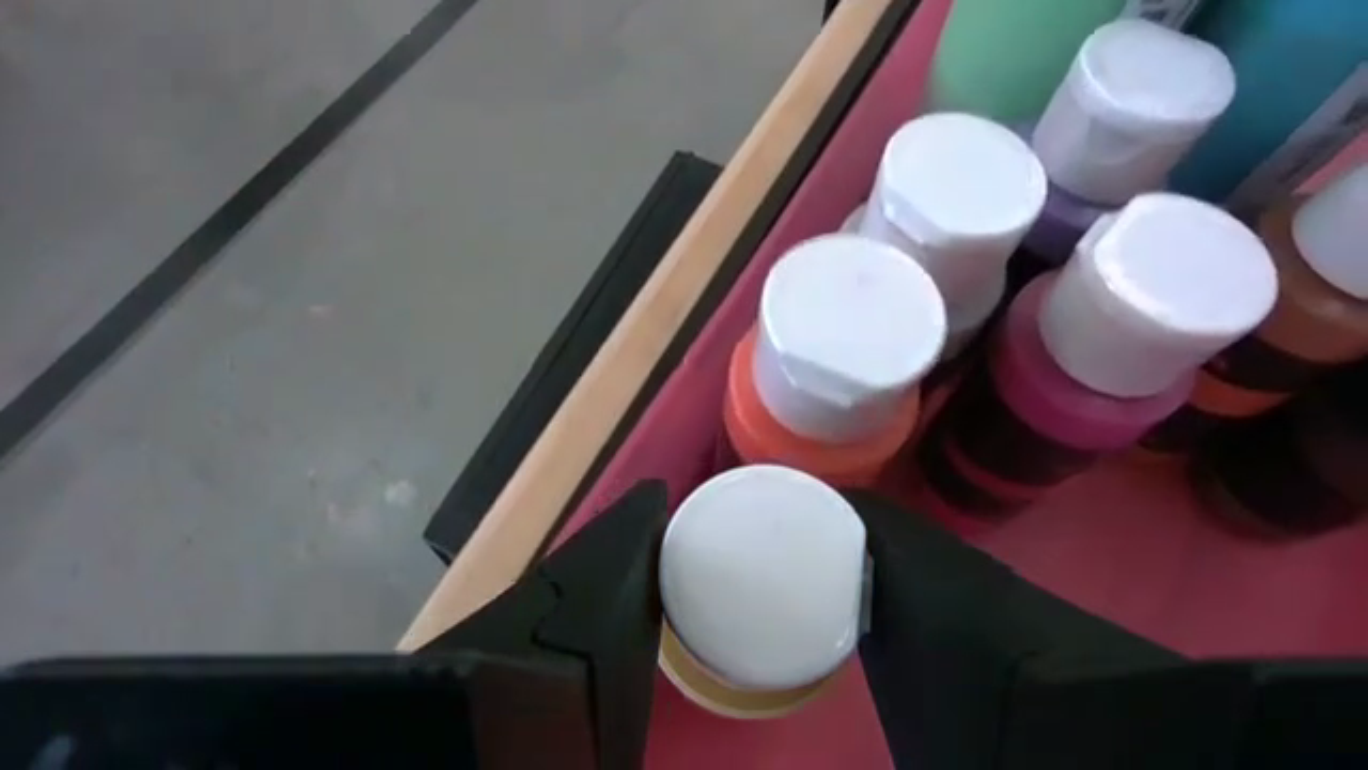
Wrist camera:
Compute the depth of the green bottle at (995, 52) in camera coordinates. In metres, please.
0.157m
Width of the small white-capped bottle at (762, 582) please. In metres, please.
0.024m
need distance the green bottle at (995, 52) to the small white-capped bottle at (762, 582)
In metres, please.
0.139m
